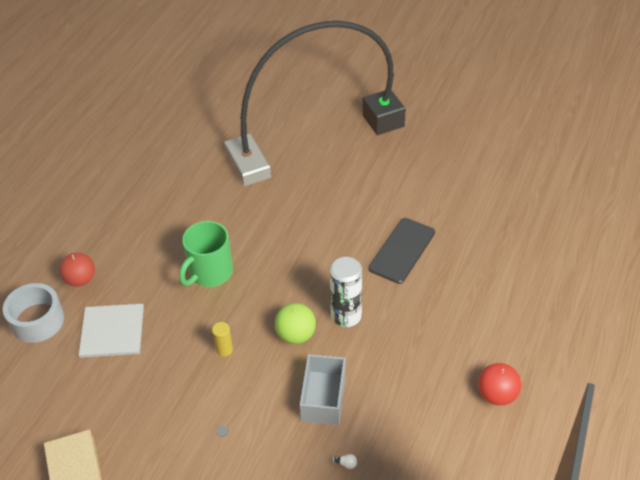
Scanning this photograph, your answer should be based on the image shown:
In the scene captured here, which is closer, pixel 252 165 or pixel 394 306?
pixel 394 306

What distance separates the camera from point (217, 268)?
166.6 cm

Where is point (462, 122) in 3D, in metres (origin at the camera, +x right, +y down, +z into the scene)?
(0.300, -0.247, 1.973)

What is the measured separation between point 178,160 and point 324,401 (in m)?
0.648

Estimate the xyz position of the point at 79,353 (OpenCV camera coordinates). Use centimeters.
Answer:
(-41.0, 19.4, 160.0)

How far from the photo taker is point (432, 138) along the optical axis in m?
1.943

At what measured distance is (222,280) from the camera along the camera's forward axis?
1697mm

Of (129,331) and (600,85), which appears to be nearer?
(129,331)

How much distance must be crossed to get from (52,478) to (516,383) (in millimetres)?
731

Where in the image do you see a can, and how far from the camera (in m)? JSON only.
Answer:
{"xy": [345, 291], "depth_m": 1.552}

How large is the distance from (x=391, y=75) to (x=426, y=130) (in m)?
0.149

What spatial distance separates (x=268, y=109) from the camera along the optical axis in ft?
6.614

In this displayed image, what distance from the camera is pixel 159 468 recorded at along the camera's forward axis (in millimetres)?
1462

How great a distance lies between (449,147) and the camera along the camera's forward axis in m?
1.924

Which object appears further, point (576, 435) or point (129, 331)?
point (129, 331)

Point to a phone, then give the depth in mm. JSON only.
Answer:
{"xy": [401, 250], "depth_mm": 1733}

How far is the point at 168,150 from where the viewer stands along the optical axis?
76.33 inches

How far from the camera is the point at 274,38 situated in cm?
218.1

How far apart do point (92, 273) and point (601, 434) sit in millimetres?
913
